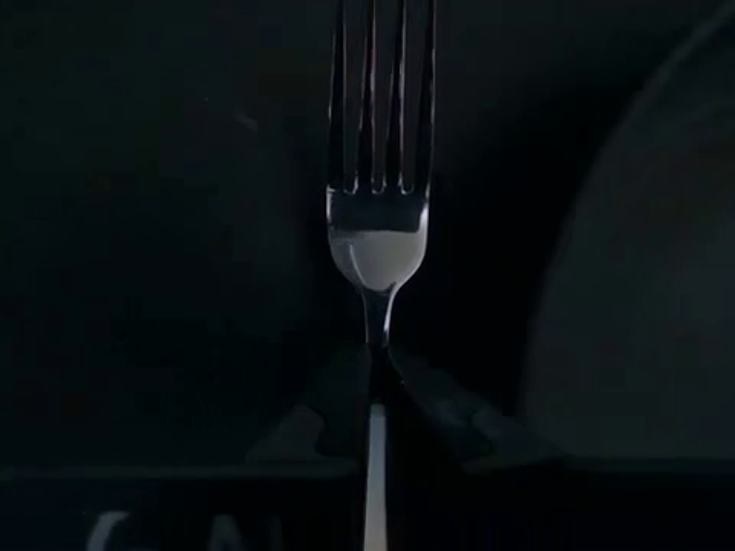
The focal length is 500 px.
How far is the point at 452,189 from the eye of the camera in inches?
5.24

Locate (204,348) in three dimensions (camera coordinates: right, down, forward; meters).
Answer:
(-0.039, 0.017, 0.115)

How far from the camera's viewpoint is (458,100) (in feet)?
0.43

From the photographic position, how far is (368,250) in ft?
0.37

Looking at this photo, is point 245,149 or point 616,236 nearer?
point 245,149

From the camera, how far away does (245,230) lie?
117 millimetres

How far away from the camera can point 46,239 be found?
0.10 meters

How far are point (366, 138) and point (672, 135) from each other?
0.356ft

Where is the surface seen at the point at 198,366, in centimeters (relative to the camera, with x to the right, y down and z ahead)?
(-4.0, 2.1, 11.4)

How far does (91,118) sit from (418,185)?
0.244ft

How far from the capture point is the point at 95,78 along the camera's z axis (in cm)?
10.3

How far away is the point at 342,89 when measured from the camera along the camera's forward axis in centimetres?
11.9

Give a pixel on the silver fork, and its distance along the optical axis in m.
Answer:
(380, 169), 0.118 m

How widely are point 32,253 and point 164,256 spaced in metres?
0.03

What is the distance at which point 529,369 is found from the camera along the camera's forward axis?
0.477 feet

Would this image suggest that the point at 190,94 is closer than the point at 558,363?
Yes

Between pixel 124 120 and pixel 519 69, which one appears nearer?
pixel 124 120

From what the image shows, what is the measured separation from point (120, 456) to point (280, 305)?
2.00 inches
